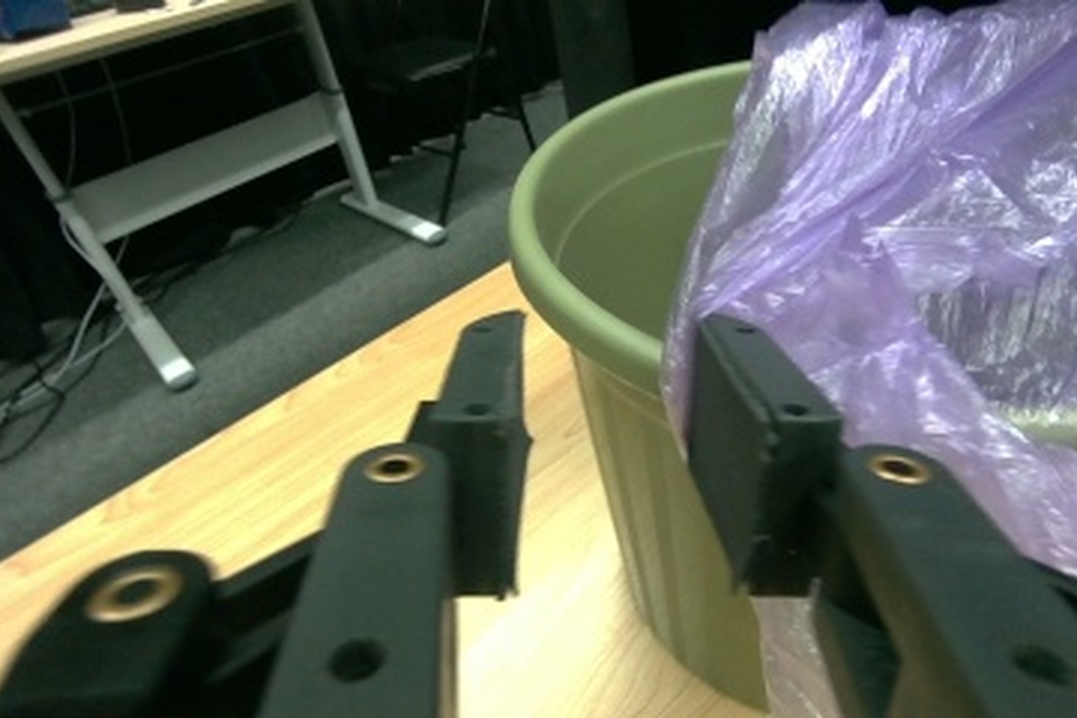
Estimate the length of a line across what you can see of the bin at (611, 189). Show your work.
Actual size ≈ 22.4 cm
Edges: (628, 93), (640, 614)
Apparent size = √((640 − 628)² + (614 − 93)²) = 521 px
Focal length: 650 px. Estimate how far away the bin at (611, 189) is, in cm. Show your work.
Distance = focal length × actual size ÷ apparent size = 650 × 22.4 ÷ 521 = 27.9 cm
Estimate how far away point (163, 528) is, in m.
0.378
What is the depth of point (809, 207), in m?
0.127
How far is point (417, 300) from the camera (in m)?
1.708
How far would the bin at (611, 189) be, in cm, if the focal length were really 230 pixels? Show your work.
Distance = focal length × actual size ÷ apparent size = 230 × 22.4 ÷ 521 = 9.9 cm
